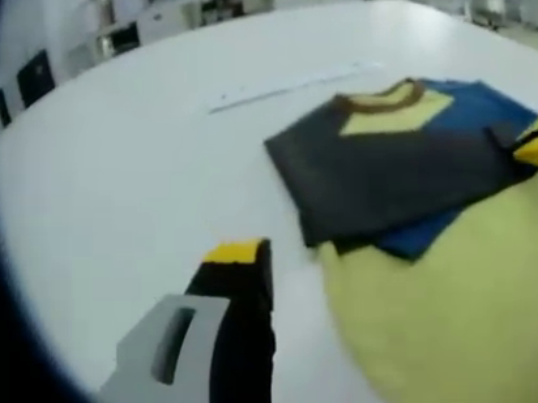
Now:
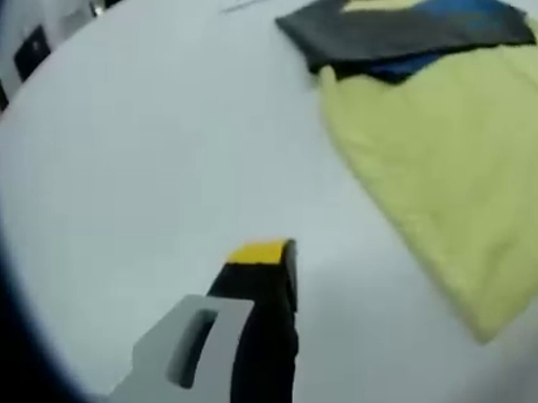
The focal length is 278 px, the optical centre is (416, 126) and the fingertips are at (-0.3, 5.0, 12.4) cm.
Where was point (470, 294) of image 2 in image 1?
out of view
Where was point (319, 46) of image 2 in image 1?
[315, 200]
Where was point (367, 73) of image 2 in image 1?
[375, 245]
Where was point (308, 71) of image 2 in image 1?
[303, 236]
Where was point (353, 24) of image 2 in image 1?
[355, 161]
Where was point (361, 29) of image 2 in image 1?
[365, 171]
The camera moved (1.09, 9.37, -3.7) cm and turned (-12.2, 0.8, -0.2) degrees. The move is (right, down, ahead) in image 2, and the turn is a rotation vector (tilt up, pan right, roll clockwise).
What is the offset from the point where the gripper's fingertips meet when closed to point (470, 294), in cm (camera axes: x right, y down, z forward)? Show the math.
In image 1: out of view, so can't triangulate
Estimated depth ≈ 12.7 cm
Right of the camera ≈ 2.9 cm
Down from the camera ≈ 9.0 cm
From the fingertips = (right, down, depth) - fingertips = (2.9, 9.0, 12.7) - (-0.3, 5.0, 12.4) = (3.2, 4.0, 0.3) cm
If I closed now, would that point be between the fingertips? no
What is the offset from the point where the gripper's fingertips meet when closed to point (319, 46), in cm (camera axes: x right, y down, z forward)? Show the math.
In image 1: (315, 200)
Lens distortion: too large to triangulate
Estimated depth ≈ 25.4 cm
Right of the camera ≈ -9.6 cm
Down from the camera ≈ -7.9 cm
From the fingertips = (right, down, depth) - fingertips = (-9.6, -7.9, 25.4) - (-0.3, 5.0, 12.4) = (-9.3, -12.9, 13.0) cm
If I closed now, would that point be between the fingertips? no
